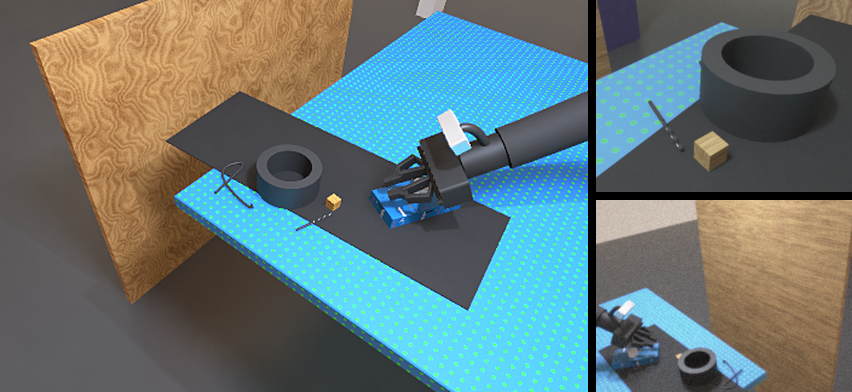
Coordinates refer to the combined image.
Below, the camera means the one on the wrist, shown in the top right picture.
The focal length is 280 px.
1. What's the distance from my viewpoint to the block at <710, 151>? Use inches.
Seen from the camera, the block at <710, 151> lies at a depth of 7.5 inches.
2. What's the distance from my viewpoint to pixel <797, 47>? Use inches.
Seen from the camera, pixel <797, 47> lies at a depth of 10.4 inches.
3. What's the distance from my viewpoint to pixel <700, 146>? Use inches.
Seen from the camera, pixel <700, 146> lies at a depth of 7.6 inches.
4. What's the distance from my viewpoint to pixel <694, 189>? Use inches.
Seen from the camera, pixel <694, 189> lies at a depth of 7.2 inches.
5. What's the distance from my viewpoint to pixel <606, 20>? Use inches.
Seen from the camera, pixel <606, 20> lies at a depth of 61.7 inches.
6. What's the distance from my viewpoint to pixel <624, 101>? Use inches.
Seen from the camera, pixel <624, 101> lies at a depth of 10.1 inches.
